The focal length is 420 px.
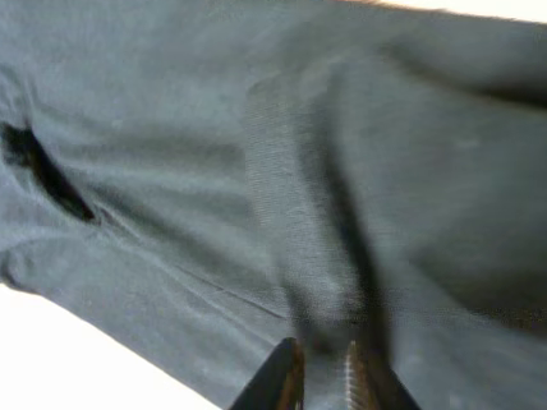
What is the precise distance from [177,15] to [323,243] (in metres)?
0.103

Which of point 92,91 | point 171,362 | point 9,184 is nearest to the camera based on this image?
point 92,91

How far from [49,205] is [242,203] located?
125 millimetres

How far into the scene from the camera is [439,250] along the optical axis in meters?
0.121

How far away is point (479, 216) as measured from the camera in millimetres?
111

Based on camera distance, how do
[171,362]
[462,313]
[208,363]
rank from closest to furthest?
[462,313] → [208,363] → [171,362]

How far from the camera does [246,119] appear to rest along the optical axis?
15.6 cm

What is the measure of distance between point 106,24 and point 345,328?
6.27 inches

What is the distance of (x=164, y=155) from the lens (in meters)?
0.186

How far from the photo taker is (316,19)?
0.131 meters

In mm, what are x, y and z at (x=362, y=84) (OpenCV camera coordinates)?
(27, -36, 123)

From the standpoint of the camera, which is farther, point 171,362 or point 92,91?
point 171,362

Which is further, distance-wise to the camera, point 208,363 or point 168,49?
point 208,363

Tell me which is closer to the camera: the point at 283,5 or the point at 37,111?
the point at 283,5

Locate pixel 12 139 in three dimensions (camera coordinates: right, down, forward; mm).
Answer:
(-142, -36, 246)

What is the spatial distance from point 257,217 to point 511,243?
92mm

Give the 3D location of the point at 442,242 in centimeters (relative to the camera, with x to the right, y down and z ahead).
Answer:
(5.1, 1.1, 12.0)

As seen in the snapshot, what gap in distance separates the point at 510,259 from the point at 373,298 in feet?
0.157

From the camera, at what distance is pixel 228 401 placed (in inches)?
8.92

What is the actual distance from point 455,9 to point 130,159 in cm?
15.0

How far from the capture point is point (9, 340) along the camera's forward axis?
47.4cm

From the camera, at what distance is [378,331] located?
0.470 feet

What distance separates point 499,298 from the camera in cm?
11.3
